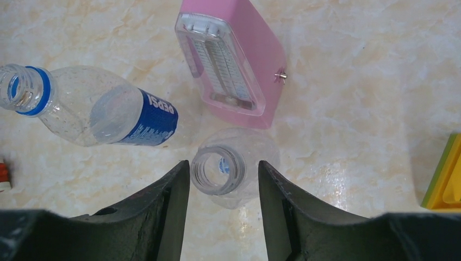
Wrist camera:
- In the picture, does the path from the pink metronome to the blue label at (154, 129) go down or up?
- down
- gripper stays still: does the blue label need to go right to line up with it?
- yes
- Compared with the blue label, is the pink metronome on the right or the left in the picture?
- right
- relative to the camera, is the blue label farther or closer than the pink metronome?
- farther
